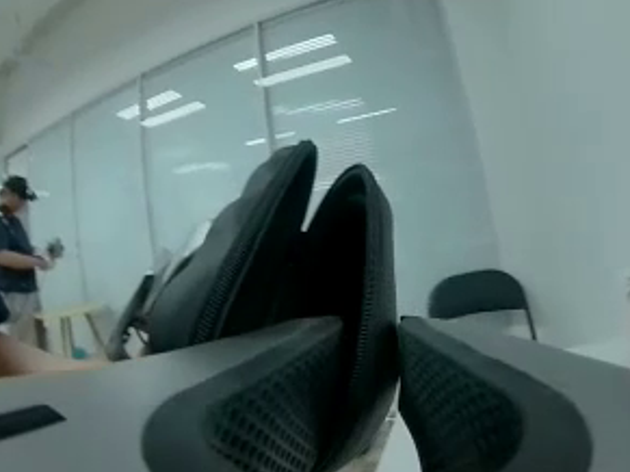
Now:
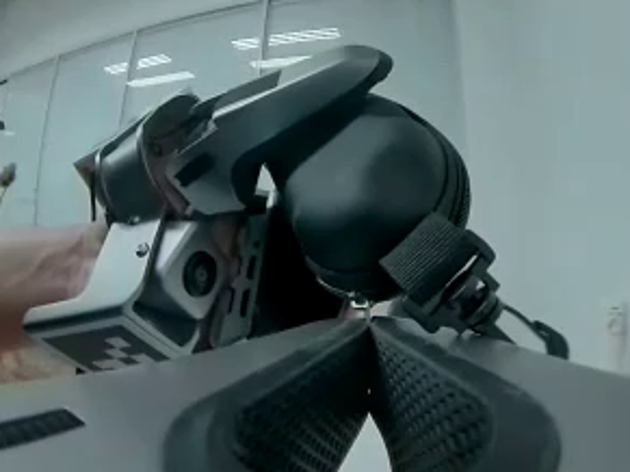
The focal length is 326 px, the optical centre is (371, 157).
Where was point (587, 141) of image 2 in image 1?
[585, 112]
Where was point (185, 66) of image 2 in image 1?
[193, 97]
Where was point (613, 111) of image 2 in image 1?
[603, 81]
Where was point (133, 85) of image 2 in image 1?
[148, 125]
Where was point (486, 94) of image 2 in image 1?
[484, 76]
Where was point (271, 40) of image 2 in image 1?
[269, 57]
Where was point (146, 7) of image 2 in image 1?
[144, 51]
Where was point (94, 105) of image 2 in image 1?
[115, 152]
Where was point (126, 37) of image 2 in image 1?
[132, 83]
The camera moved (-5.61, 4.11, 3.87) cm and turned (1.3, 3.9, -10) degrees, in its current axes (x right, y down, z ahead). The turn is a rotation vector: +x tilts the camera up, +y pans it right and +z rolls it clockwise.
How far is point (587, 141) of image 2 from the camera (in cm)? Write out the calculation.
Same point in image 1: (585, 112)
Lens distortion: too large to triangulate
Depth by eye ≈ 84.3 cm
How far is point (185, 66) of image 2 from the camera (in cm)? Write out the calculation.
Same point in image 1: (193, 97)
Lens distortion: too large to triangulate
Depth by eye ≈ 197.1 cm
